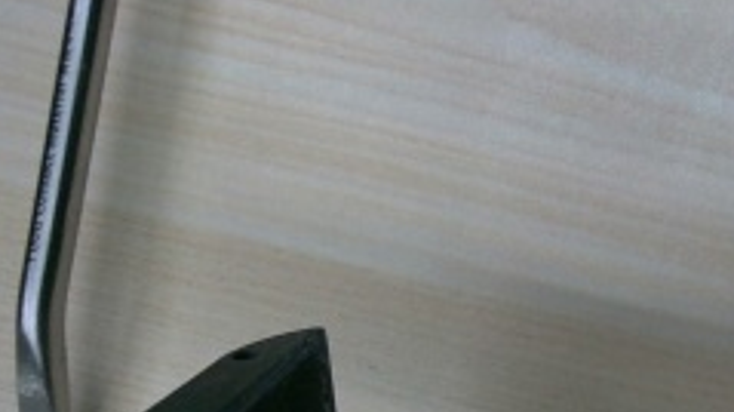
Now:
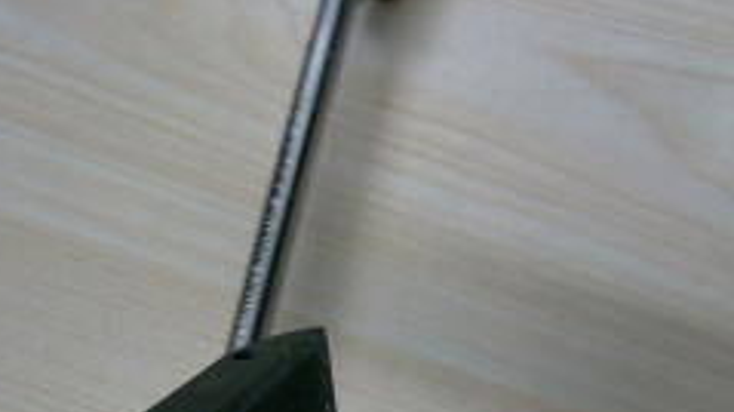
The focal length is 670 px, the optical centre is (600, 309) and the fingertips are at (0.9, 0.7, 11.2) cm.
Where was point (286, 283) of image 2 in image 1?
[86, 195]
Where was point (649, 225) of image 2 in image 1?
[472, 76]
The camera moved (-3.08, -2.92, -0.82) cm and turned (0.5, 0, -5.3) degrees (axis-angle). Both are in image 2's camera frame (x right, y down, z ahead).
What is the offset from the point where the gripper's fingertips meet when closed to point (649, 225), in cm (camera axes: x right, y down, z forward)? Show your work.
In image 1: (472, 76)
Lens distortion: small
Corrected for the turn = (472, 76) rotated by (-0.5, 0, 5.3) degrees = (494, 72)
Parallax in x = 494 - 649 = -155 px
Pixels from centre = 494 - 600 = -106 px
Depth = (focal length * move right - pixels from centre * move ahead) / parallax = (670 * (-3.08) - (-106) * (-0.82)) / (-155) = (-2063.6 - 86.92) / (-155) = -2150.52 / (-155) = 13.9 cm
Right of the camera = (x - centre x) * depth / focal length = (649 - 600) * 13.9 / 670 = 1.0 cm
Down from the camera = (y - centre y) * depth / focal length = (225 - 309) * 13.9 / 670 = -1.7 cm
Offset = (right, down, depth) - fingertips = (1.0, -1.7, 13.9) - (0.9, 0.7, 11.2) = (0.1, -2.4, 2.7) cm
If I closed now, would that point be between the fingertips? no
